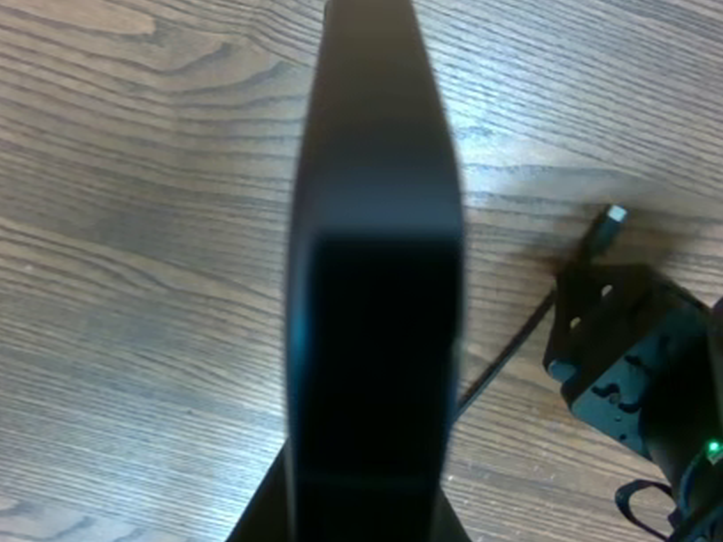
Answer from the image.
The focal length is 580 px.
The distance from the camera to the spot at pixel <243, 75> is 29.6 centimetres.
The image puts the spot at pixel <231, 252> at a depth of 31.3 centimetres.
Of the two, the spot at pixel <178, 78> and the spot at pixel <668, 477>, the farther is the spot at pixel <178, 78>.
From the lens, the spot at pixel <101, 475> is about 32.9 centimetres away.
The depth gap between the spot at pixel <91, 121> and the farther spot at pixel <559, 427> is 6.9 centimetres.
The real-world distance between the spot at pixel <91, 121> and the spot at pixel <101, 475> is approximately 20.2 centimetres.
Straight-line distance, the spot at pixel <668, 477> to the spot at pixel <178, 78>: 28.7 centimetres.
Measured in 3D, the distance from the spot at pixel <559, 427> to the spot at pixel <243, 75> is 27.6 centimetres.
